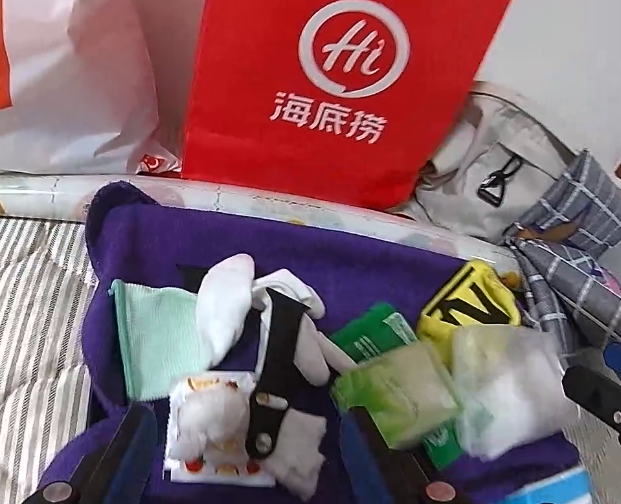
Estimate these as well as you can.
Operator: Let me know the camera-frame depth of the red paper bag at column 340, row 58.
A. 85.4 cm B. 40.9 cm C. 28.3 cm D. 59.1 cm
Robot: C.
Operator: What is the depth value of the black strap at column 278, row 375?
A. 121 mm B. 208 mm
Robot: B.
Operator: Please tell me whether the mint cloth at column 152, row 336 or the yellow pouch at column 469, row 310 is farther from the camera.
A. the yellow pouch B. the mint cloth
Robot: A.
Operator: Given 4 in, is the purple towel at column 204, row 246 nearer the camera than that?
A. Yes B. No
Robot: B.
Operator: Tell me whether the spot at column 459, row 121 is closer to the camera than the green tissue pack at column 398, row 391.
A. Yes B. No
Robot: B.
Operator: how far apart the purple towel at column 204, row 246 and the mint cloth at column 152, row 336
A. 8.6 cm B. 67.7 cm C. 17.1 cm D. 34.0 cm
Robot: A.
